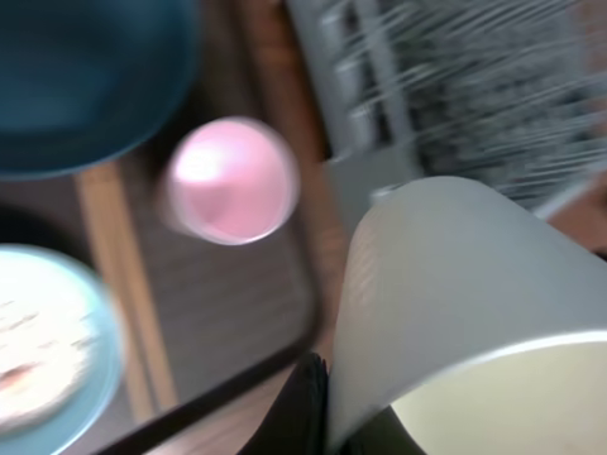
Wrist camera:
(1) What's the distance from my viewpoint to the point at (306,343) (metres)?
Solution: approximately 0.365 metres
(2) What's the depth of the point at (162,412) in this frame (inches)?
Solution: approximately 12.0 inches
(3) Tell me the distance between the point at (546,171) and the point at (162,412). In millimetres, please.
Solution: approximately 540 millimetres
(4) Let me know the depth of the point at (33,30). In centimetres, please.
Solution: approximately 27.1 centimetres
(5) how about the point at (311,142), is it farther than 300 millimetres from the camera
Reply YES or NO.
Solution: YES
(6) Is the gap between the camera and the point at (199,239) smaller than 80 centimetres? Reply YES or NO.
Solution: YES
